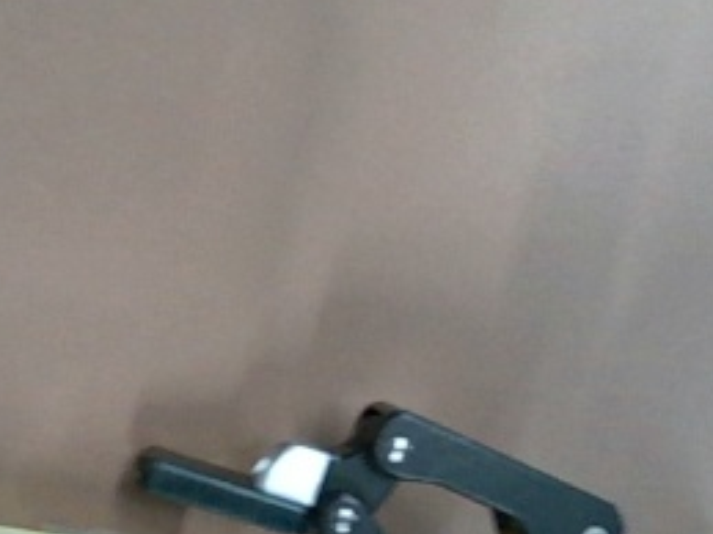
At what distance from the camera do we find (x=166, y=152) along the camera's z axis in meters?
0.234

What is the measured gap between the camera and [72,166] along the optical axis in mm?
220

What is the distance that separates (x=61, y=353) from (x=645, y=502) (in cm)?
21.5

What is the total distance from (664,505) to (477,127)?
155 mm

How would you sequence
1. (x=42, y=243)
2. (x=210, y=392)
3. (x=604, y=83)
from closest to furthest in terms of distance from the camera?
(x=42, y=243)
(x=210, y=392)
(x=604, y=83)

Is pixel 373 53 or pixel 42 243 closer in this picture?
pixel 42 243

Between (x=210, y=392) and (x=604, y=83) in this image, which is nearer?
(x=210, y=392)

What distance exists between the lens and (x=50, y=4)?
0.213 metres

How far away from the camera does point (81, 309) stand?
0.740ft

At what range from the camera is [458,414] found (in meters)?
0.300

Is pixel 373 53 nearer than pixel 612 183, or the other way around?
pixel 373 53

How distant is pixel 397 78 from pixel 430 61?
0.011 m

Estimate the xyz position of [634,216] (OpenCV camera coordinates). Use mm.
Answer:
(82, -15, 333)

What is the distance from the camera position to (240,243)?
0.249 metres

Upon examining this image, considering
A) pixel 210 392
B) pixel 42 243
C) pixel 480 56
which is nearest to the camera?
pixel 42 243

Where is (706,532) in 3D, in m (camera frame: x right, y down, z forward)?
(0.121, 0.093, 0.381)

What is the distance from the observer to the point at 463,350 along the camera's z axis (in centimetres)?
29.8

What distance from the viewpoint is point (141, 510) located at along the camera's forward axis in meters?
0.241

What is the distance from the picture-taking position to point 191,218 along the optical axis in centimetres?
24.0

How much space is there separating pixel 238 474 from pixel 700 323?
19.0cm

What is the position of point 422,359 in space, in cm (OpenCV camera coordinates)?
(1.7, 2.5, 28.9)

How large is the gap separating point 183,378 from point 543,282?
118 mm

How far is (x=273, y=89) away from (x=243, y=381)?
0.069m
